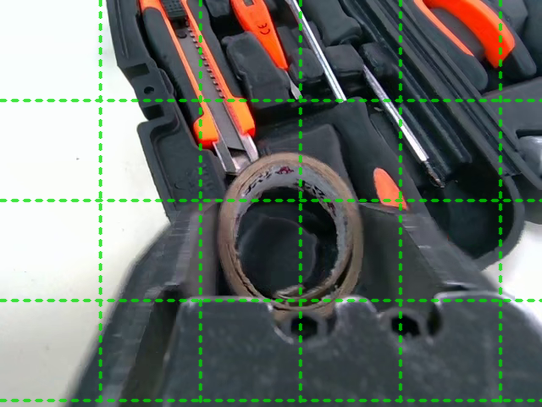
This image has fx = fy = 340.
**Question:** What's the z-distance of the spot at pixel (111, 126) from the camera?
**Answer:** About 0.183m.

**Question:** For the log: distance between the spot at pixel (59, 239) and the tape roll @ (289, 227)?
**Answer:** About 0.107m.

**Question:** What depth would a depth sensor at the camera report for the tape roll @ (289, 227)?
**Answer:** About 0.137m.

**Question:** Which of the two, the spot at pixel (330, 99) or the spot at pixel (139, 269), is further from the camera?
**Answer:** The spot at pixel (330, 99).

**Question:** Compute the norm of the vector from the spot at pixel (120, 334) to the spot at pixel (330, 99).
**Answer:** About 0.148m.

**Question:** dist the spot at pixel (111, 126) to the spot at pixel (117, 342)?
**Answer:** About 0.150m.

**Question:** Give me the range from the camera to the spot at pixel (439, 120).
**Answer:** About 0.166m.

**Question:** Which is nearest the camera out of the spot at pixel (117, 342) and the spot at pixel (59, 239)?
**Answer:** The spot at pixel (117, 342).

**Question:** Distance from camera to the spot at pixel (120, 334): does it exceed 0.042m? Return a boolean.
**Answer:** True

